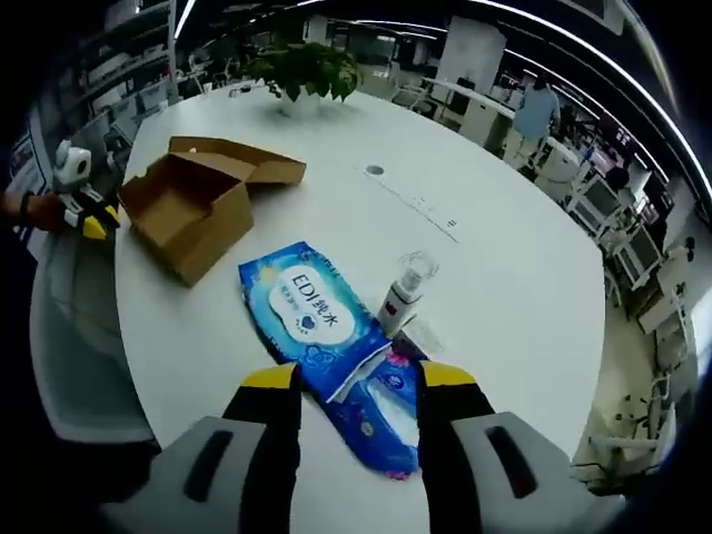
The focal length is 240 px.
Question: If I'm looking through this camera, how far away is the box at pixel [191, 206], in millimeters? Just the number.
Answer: 377

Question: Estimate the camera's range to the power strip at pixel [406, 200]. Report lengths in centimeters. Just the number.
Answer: 45.5

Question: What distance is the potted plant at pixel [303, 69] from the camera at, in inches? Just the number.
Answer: 20.3

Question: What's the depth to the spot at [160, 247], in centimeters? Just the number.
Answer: 21.3

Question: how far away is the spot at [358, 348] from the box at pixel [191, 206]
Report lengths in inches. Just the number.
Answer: 16.4

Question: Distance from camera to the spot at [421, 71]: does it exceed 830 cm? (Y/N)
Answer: N

